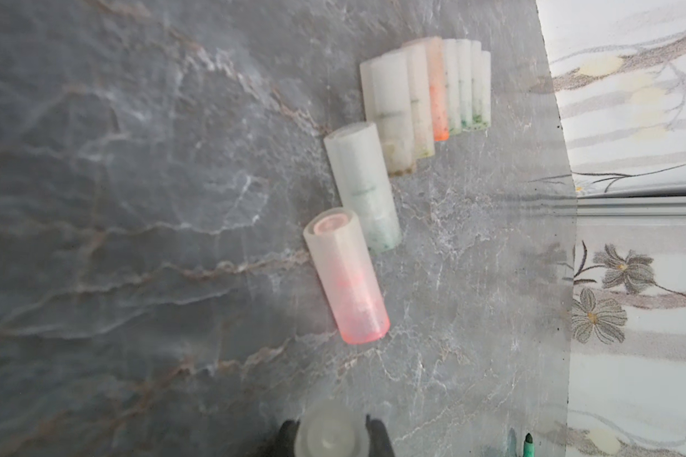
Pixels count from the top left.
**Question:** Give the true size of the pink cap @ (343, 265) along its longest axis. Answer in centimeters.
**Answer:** 3.8 cm

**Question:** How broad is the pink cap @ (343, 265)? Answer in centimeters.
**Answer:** 1.5 cm

